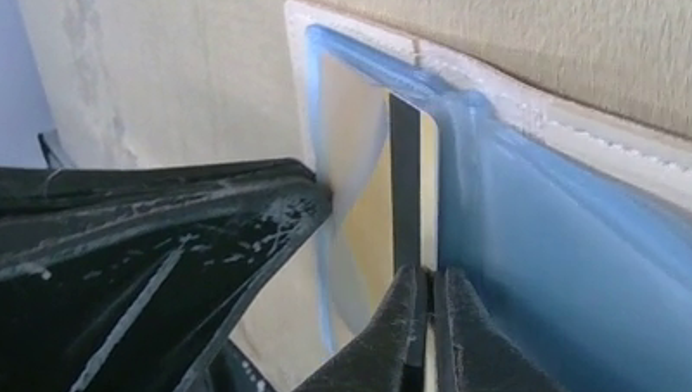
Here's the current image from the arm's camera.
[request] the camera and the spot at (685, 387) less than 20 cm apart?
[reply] yes
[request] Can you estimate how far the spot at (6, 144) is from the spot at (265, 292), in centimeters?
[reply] 45.3 cm
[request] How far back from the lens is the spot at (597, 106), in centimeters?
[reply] 11.4 cm
